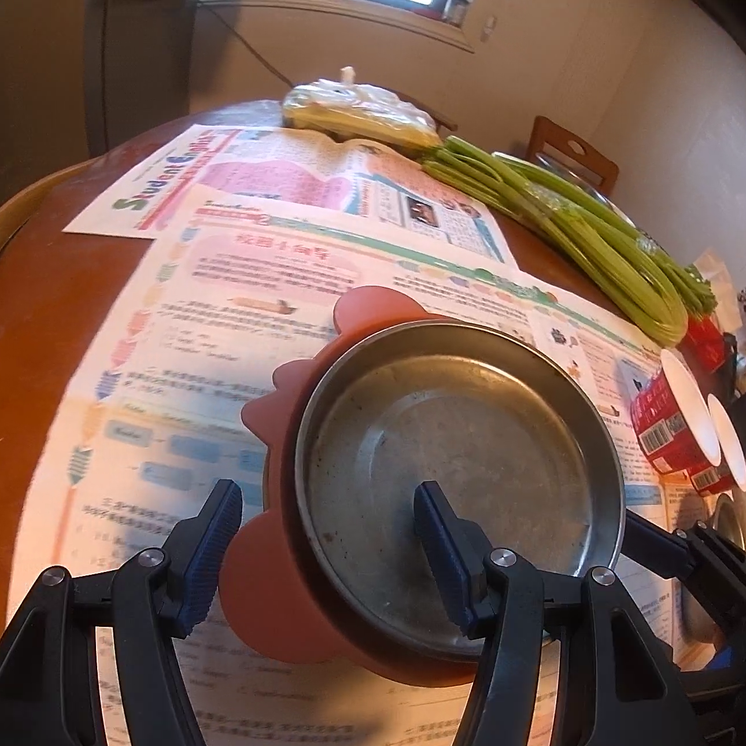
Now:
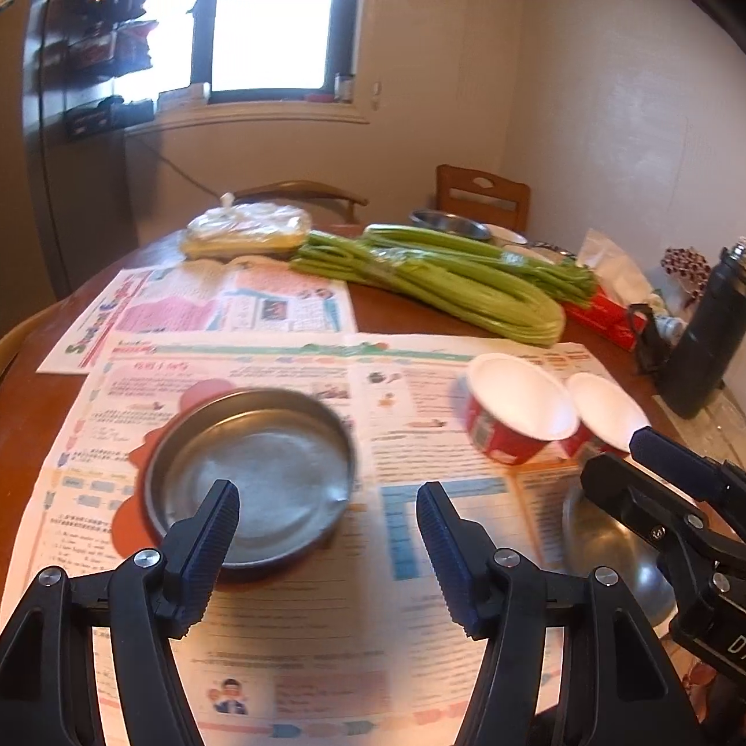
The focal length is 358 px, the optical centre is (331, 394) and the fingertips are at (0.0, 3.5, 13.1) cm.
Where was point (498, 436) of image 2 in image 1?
[674, 445]
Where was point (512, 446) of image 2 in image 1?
[677, 458]
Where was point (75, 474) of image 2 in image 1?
[133, 417]
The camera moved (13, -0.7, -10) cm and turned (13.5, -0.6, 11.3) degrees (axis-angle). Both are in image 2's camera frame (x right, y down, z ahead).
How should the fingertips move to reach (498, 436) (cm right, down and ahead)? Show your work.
Same point in image 1: (674, 445)
Lens distortion: too large to triangulate
Depth by eye ≈ 25.7 cm
Right of the camera ≈ 13.1 cm
Down from the camera ≈ 3.3 cm
From the fingertips = (right, down, depth) - fingertips = (13.1, 3.3, 25.7) - (0.0, 3.5, 13.1) = (13.1, -0.2, 12.6) cm
Between the fingers? no
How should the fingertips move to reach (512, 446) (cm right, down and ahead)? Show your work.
Same point in image 1: (677, 458)
Lens distortion: too large to triangulate
Depth by eye ≈ 25.5 cm
Right of the camera ≈ 14.2 cm
Down from the camera ≈ 4.1 cm
From the fingertips = (right, down, depth) - fingertips = (14.2, 4.1, 25.5) - (0.0, 3.5, 13.1) = (14.2, 0.6, 12.4) cm
Between the fingers? no
